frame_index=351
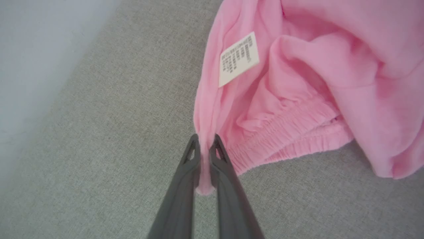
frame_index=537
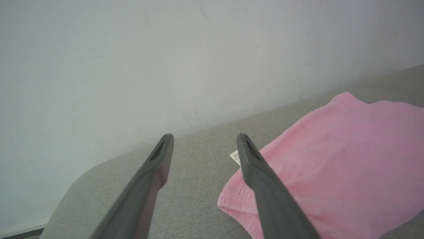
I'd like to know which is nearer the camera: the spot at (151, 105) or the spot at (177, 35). spot at (177, 35)
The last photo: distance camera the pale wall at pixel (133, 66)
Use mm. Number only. 347
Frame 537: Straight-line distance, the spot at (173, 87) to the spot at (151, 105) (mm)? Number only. 72
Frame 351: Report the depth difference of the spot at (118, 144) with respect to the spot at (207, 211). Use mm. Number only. 27
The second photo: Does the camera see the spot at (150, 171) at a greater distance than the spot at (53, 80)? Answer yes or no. no
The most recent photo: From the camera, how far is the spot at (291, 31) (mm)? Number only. 381
